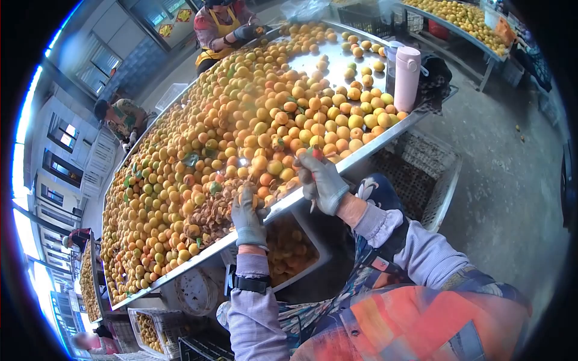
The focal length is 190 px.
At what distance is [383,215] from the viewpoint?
29.6 cm

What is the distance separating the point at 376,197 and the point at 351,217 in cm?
11.6

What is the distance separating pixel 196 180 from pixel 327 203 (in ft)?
1.646

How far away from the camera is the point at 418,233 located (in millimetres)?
259

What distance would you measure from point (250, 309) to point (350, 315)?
171 millimetres

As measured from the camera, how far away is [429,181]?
73.5 cm

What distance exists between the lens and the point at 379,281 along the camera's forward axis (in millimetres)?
343

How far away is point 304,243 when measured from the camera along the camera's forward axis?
697 millimetres

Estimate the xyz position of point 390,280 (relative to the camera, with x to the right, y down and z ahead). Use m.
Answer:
(0.216, 0.211, 0.334)

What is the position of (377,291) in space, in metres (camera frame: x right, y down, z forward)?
(0.174, 0.219, 0.311)

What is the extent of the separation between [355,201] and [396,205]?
0.153 metres

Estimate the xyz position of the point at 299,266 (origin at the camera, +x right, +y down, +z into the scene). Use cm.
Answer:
(1.8, 30.4, 65.3)

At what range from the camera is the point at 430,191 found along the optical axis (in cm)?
71.9

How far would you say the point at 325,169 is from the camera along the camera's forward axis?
0.313m

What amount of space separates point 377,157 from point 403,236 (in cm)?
66.8

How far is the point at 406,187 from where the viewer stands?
77.9 cm

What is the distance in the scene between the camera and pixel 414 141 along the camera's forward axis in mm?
644

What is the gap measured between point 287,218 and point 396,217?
0.520 metres
